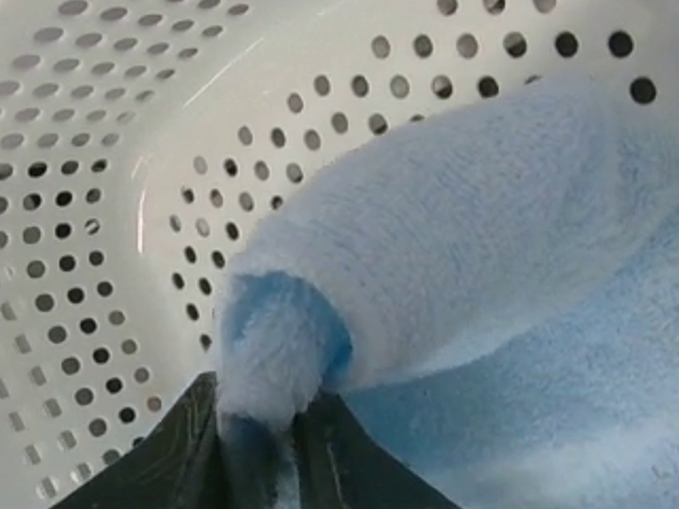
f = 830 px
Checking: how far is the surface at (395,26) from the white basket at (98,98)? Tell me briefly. About 90 mm, straight-line.
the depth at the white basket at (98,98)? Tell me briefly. That's 244 mm.
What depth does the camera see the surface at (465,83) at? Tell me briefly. 215 mm or so.
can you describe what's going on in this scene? dark gripper fingers at the bottom are pinching a bunched-up part of a light blue, fuzzy towel. the towel is lying inside a white plastic basket with lots of small holes in its sides. nothing else seems to be in the basket from this view.
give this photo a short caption gripper holding fabric in a laundry basket
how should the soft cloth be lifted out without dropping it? keep it pinched firmly and lift slowly
